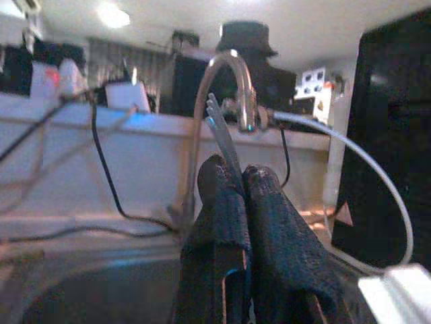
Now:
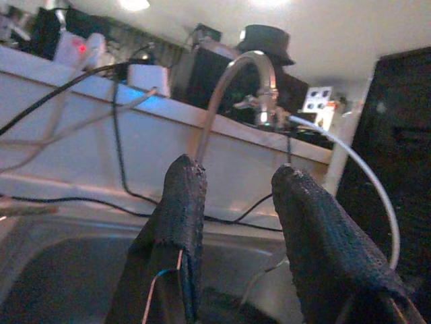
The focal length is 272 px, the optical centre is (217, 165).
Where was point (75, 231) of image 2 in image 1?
[75, 264]
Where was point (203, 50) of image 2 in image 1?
[181, 58]
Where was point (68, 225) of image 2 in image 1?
[68, 260]
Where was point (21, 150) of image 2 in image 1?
[10, 191]
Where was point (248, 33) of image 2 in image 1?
[225, 32]
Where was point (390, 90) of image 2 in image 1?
[379, 66]
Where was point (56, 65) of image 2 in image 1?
[32, 99]
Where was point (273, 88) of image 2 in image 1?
[250, 88]
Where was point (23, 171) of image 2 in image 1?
[17, 212]
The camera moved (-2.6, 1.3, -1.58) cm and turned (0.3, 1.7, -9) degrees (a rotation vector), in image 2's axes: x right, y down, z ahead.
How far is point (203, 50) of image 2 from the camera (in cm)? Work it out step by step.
In image 1: (181, 58)
Lens distortion: small
Without the rotation = (181, 58) rotated by (-0.3, -1.7, 9) degrees = (190, 54)
Parallax in x = 190 - 203 = -13 px
Pixels from centre = 190 - 217 = -27 px
Depth = (focal length * move right - pixels from centre * move ahead) / parallax = (272 * (-2.6) - (-27) * (-1.58)) / (-13) = (-707.2 - 42.66) / (-13) = -749.86 / (-13) = 57.7 cm
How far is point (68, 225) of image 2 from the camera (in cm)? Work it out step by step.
In image 1: (68, 260)
Lens distortion: small
Without the rotation = (68, 260) rotated by (-0.3, -1.7, 9) degrees = (44, 238)
Parallax in x = 44 - 68 = -24 px
Pixels from centre = 44 - 217 = -173 px
Depth = (focal length * move right - pixels from centre * move ahead) / parallax = (272 * (-2.6) - (-173) * (-1.58)) / (-24) = (-707.2 - 273.34) / (-24) = -980.54 / (-24) = 40.9 cm
